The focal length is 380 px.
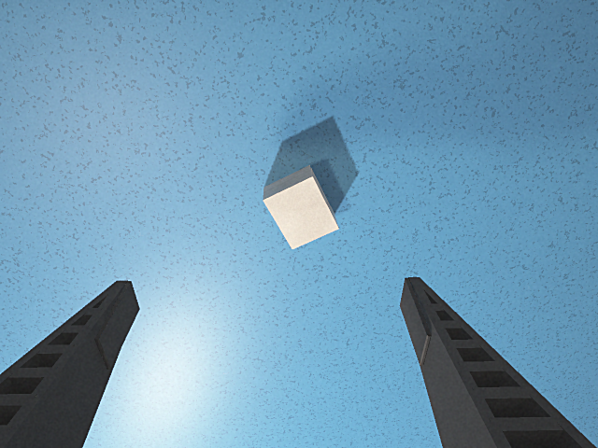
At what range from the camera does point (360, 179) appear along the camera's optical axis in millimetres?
253

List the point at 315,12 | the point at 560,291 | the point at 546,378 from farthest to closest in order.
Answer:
the point at 546,378
the point at 560,291
the point at 315,12

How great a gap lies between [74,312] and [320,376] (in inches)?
8.33

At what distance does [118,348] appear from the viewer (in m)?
0.13

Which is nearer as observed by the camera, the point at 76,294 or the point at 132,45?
the point at 132,45

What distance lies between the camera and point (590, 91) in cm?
23.3

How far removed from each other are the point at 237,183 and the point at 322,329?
0.14m

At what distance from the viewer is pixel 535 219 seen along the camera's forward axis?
27.5 cm

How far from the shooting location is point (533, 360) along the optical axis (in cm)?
34.7

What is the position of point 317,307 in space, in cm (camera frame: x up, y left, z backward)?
(-6.7, -1.5, -30.3)

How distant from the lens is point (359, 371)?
1.120 feet

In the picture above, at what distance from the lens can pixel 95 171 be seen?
0.24 meters

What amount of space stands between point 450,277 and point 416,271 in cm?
2.9

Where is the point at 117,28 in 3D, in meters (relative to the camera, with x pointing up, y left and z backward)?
(0.105, 0.098, -0.203)

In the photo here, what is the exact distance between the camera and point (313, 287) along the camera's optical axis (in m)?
0.29

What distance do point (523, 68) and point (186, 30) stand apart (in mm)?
196

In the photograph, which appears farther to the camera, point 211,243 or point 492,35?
point 211,243
